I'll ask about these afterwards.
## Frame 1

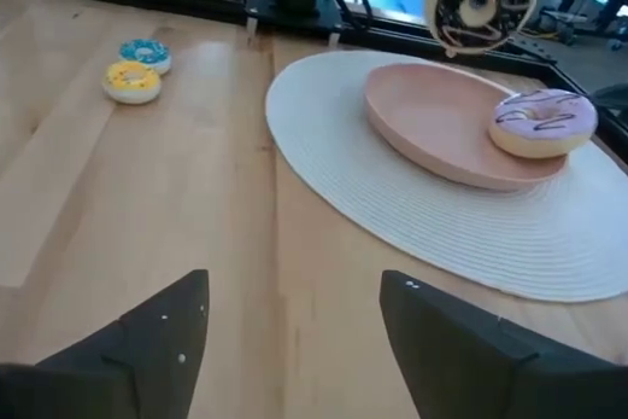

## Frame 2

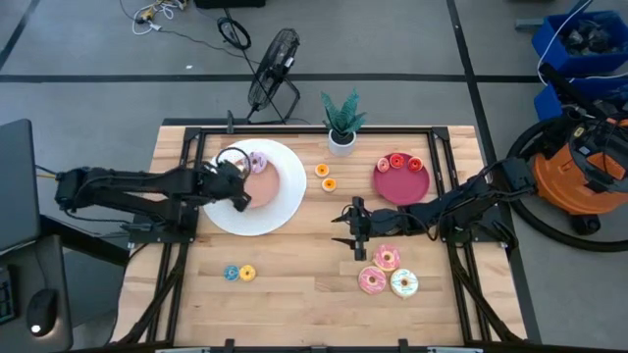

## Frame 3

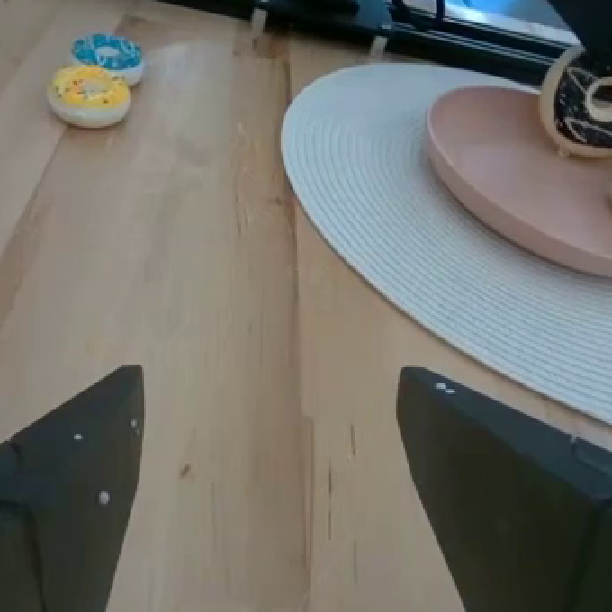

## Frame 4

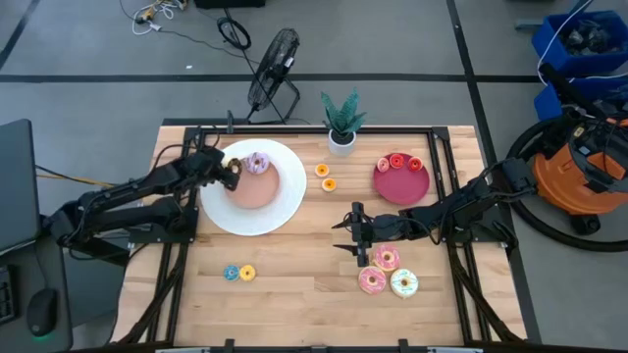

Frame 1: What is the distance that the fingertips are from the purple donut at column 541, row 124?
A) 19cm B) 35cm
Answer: B) 35cm
